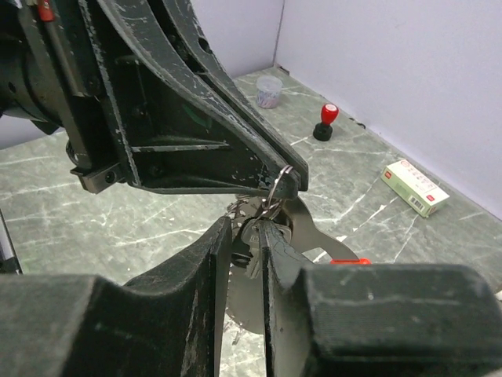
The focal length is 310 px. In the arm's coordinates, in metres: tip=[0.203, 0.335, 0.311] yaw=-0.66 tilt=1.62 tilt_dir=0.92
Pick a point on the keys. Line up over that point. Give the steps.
Keys: pixel (252, 236)
Spot straight below the gripper: (249, 229)
Gap right in the image ≈ 0.001 m
Gap up in the image ≈ -0.002 m
Image right, in the arm's axes = (cos(yaw), sin(yaw)) = (cos(-0.66), sin(-0.66)) = (0.790, -0.613)
Image up, in the arm's axes = (-sin(yaw), cos(yaw)) = (0.613, 0.790)
Move = gap right · image right + gap up · image up = 0.001 · (0.790, -0.613) + (-0.002) · (0.613, 0.790) = (0.000, -0.002) m
Goal = tip + move = (0.203, 0.335) + (0.000, -0.002) = (0.203, 0.333) m
Length of the move = √(0.000² + (-0.002)²) = 0.002 m
Already lined up (within 0.02 m)? 0.002 < 0.02, so yes
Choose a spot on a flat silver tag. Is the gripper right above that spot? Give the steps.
Flat silver tag: pixel (310, 228)
Spot straight below the gripper: (249, 229)
Gap right in the image ≈ 0.031 m
Gap up in the image ≈ 0.004 m
Image right, in the arm's axes = (cos(yaw), sin(yaw)) = (cos(-0.66), sin(-0.66)) = (0.790, -0.613)
Image up, in the arm's axes = (-sin(yaw), cos(yaw)) = (0.613, 0.790)
Move = gap right · image right + gap up · image up = 0.031 · (0.790, -0.613) + 0.004 · (0.613, 0.790) = (0.027, -0.016) m
Goal = tip + move = (0.203, 0.335) + (0.027, -0.016) = (0.230, 0.319) m
Length of the move = √(0.027² + (-0.016)²) = 0.031 m
Lined up (within 0.02 m)? 0.031 ≥ 0.02, so no
